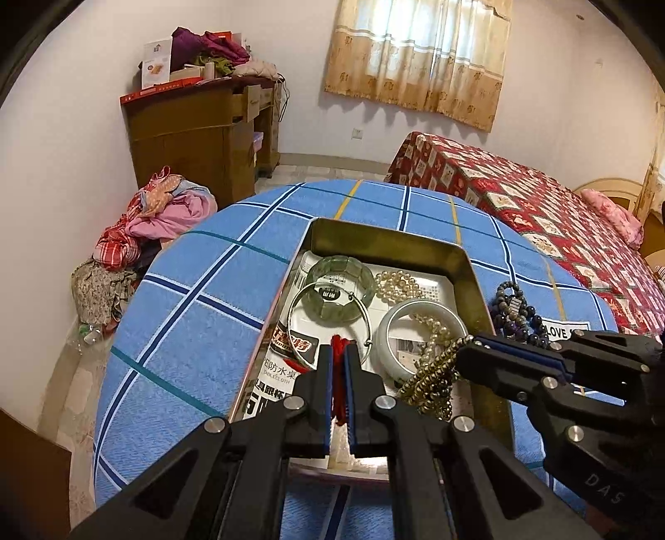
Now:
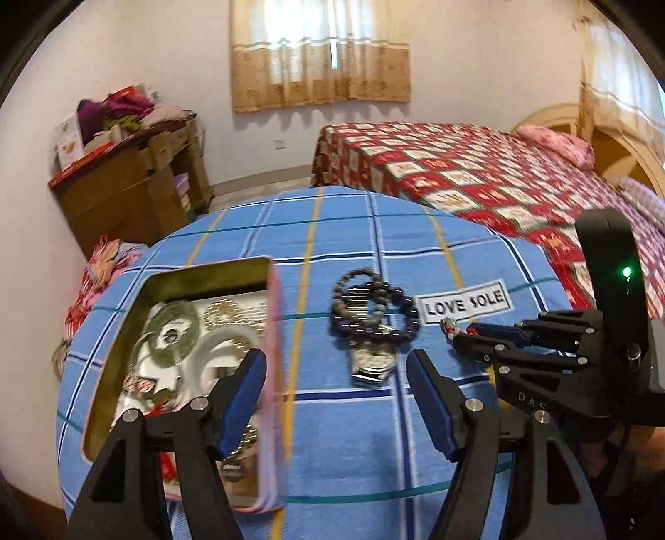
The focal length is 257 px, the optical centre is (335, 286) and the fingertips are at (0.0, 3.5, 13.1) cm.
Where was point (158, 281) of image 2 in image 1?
[322, 228]
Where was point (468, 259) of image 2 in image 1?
[568, 300]
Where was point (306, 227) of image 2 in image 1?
[452, 228]
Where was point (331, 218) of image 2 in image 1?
[470, 228]
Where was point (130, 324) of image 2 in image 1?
[295, 266]
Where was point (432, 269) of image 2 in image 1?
[547, 299]
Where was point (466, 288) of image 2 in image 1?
[567, 321]
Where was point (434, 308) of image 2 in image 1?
[549, 330]
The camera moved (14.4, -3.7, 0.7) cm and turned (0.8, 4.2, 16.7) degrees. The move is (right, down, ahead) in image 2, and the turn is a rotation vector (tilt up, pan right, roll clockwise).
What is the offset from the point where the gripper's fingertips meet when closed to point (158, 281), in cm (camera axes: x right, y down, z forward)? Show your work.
Match in image 1: (322, 228)
Lens distortion: too large to triangulate
Depth ≈ 22.2 cm
Right of the camera ≈ -18.5 cm
Down from the camera ≈ -0.5 cm
From the fingertips = (right, down, depth) − fingertips = (-18.5, -0.5, 22.2) − (0.0, 3.5, 13.1) = (-18.5, -4.0, 9.1) cm
Would closing now pinch that exact spot? no
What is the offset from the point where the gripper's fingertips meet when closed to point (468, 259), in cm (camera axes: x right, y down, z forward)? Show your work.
Match in image 1: (568, 300)
Lens distortion: too large to triangulate
Depth ≈ 25.1 cm
Right of the camera ≈ 14.4 cm
Down from the camera ≈ -2.9 cm
From the fingertips = (right, down, depth) − fingertips = (14.4, -2.9, 25.1) − (0.0, 3.5, 13.1) = (14.4, -6.4, 12.0) cm
Would closing now pinch that exact spot? no
